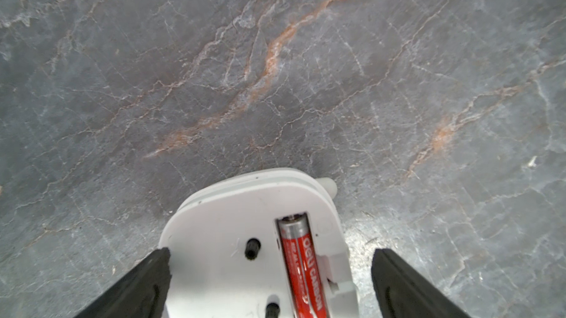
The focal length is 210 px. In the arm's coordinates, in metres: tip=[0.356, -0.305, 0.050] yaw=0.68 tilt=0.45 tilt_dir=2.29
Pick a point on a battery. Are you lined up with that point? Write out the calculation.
Battery: at (297, 241)
Where the gripper would land: (267, 261)
Gap right in the picture ≈ 0.013 m
Gap up in the picture ≈ 0.010 m
Picture right, in the arm's axes = (cos(yaw), sin(yaw)) = (cos(0.68), sin(0.68)) = (0.778, 0.629)
Picture up, in the arm's axes = (-sin(yaw), cos(yaw)) = (-0.629, 0.778)
Move = gap right × picture right + gap up × picture up = 0.013 × (0.778, 0.629) + 0.010 × (-0.629, 0.778) = (0.004, 0.016) m
Goal = tip + move = (0.356, -0.305) + (0.004, 0.016) = (0.360, -0.289) m
Distance to move = √(0.004² + 0.016²) = 0.016 m
Lined up (within 0.02 m)? 0.016 < 0.02, so yes
